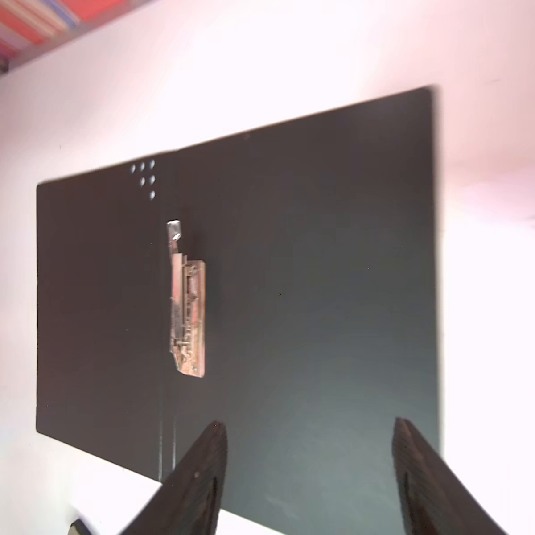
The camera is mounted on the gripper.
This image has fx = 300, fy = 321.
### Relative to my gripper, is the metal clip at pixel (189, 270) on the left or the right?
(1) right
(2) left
2

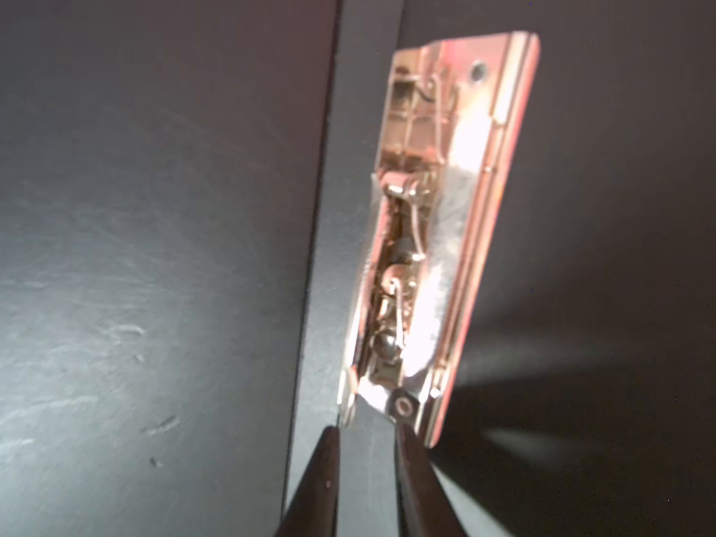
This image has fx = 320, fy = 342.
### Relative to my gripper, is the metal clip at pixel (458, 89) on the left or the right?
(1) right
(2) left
1

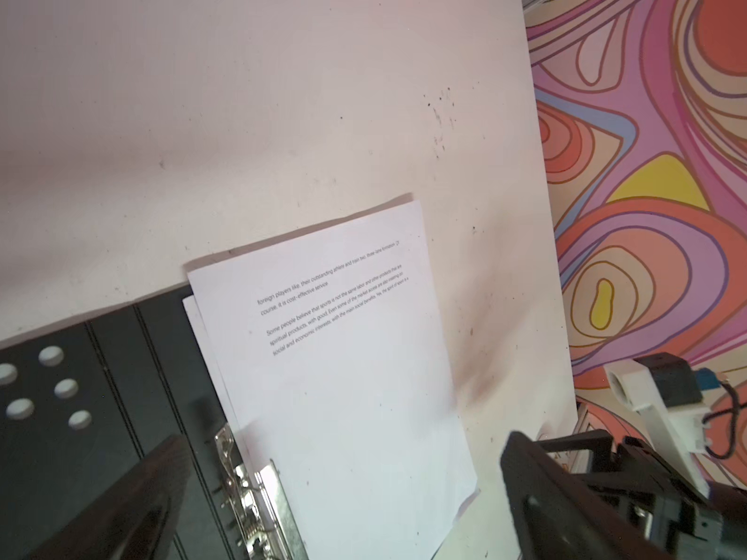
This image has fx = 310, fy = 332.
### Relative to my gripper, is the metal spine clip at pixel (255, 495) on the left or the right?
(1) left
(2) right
1

